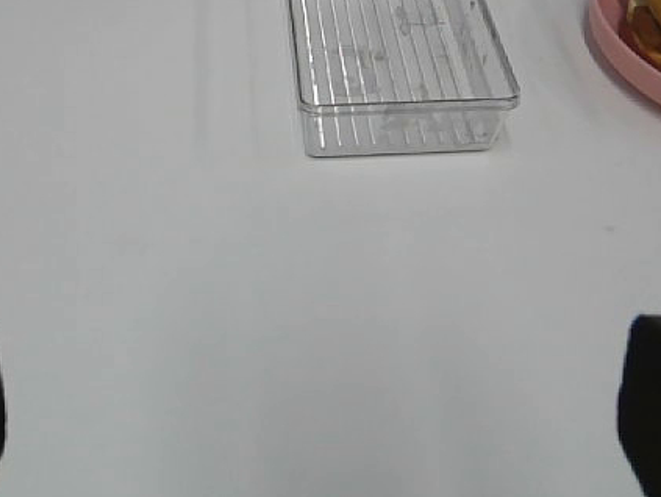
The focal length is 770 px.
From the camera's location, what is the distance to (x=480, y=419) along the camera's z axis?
0.39 m

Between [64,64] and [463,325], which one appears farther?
[64,64]

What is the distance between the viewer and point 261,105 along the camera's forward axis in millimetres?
501

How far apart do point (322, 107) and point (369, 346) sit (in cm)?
14.2

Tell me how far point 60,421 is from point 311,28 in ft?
1.06

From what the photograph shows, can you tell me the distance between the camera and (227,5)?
560 millimetres

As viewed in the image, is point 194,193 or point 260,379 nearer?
point 260,379

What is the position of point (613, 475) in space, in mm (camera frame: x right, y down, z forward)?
(130, 103, 374)

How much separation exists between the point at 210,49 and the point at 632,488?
0.37 meters

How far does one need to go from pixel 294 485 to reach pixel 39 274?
0.18 metres

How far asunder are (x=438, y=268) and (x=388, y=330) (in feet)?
0.17

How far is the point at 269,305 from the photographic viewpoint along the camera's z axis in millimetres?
415

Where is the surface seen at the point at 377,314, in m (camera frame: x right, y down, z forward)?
(0.025, 0.035, 0.415)

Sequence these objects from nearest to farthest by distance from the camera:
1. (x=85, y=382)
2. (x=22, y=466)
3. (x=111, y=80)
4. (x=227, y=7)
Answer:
(x=22, y=466), (x=85, y=382), (x=111, y=80), (x=227, y=7)

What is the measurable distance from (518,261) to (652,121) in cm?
15.7

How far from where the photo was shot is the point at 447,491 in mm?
364

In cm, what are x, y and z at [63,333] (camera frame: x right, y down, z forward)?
(-13.7, 4.3, 39.9)

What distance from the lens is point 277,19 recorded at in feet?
1.82

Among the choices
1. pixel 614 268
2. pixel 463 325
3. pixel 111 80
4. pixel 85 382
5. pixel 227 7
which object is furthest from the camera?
pixel 227 7

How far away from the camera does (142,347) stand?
0.40 m

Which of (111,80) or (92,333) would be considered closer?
(92,333)

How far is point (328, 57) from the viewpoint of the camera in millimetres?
537

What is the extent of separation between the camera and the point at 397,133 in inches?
18.62
